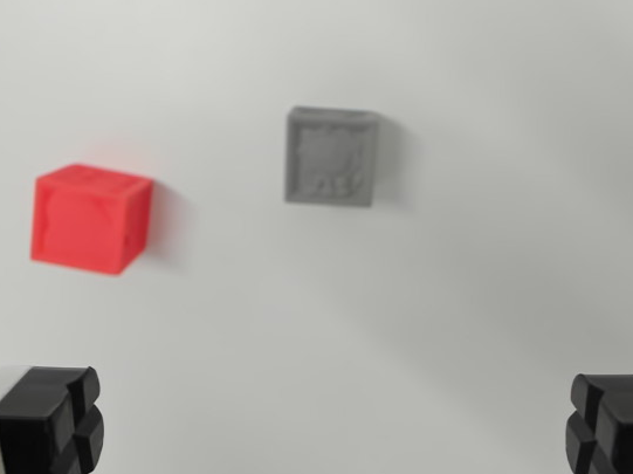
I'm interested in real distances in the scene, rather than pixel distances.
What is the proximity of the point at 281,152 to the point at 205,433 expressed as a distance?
0.755 feet

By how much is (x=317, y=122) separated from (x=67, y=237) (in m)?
0.171

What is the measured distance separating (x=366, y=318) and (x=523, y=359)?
0.124 metres

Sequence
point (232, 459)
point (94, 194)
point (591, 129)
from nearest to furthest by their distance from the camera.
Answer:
point (94, 194) → point (591, 129) → point (232, 459)

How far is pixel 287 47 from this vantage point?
0.387 metres

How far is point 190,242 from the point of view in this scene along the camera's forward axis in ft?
1.405

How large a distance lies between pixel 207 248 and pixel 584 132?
0.897ft

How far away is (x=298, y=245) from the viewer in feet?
1.395

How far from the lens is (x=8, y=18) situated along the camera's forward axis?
1.278 ft

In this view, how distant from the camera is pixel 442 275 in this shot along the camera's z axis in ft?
1.401

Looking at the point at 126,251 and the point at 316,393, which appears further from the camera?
the point at 316,393

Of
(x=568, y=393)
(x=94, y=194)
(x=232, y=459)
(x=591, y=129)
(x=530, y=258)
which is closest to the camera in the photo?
(x=94, y=194)

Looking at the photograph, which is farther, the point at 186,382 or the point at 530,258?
the point at 186,382

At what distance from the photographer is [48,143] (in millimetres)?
412

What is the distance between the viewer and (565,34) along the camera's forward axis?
378 millimetres

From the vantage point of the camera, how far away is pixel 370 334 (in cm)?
44.3

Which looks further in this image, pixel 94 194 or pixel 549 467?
pixel 549 467

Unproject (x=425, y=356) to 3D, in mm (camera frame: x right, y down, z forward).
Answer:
(82, 90, 446)

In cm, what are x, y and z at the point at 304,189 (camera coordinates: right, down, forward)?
(-0.7, -2.9, 36.1)

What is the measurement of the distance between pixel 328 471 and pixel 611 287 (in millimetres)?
260

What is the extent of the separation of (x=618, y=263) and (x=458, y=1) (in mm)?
217

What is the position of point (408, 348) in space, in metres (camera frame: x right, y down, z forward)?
(0.070, 0.084, 0.445)

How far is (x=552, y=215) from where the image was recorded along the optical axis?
0.411 meters
